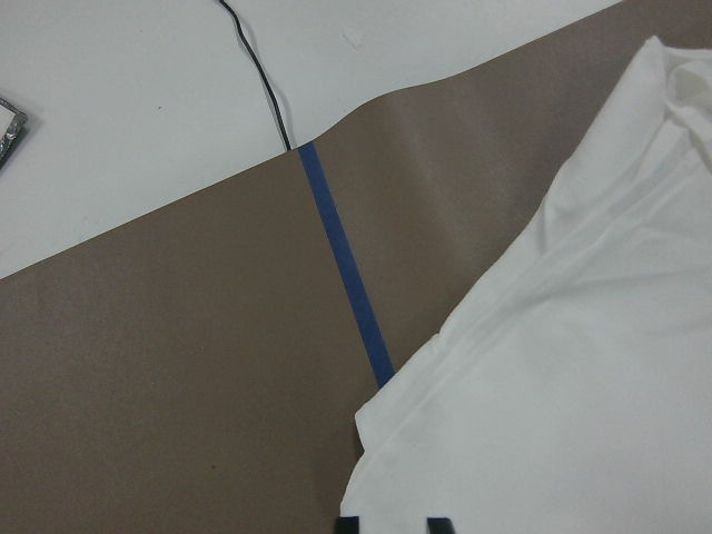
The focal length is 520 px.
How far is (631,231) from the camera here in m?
0.250

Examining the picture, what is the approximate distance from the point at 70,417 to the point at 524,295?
258 mm

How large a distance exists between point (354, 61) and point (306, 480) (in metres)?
0.346

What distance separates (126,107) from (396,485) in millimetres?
435

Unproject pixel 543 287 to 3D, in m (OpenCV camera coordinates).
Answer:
(0.091, 0.009, 0.252)

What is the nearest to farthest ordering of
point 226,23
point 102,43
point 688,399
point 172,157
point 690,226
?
point 688,399 → point 690,226 → point 172,157 → point 226,23 → point 102,43

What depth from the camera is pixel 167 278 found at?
0.306m

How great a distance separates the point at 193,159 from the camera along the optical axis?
0.458 meters

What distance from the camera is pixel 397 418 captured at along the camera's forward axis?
0.817 ft

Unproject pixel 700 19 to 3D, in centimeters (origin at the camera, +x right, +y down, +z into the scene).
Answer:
(18.4, -13.4, 27.4)

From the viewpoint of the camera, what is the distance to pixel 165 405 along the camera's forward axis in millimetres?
281

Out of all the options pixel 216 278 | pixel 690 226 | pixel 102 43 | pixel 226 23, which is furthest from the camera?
pixel 102 43

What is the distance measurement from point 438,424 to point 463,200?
0.379 ft

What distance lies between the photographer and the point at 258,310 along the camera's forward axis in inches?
11.22

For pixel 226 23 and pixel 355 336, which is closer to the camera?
pixel 355 336

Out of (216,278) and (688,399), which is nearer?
(688,399)

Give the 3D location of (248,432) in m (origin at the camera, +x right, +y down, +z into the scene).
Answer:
(-0.055, 0.083, 0.266)

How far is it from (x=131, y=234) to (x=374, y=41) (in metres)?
0.268

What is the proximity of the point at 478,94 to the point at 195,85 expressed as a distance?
11.90 inches

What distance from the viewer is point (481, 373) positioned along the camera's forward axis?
0.247 meters

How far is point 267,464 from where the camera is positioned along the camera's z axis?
0.258 m

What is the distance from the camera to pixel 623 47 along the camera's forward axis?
28.0cm

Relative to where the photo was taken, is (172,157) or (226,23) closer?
(172,157)
